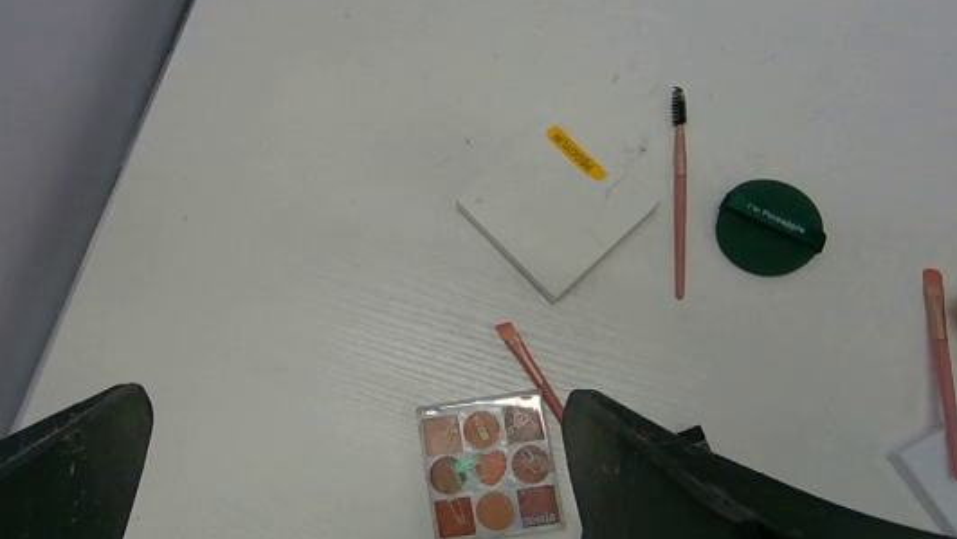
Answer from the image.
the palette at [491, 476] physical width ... 6 centimeters
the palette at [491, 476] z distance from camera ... 35 centimeters
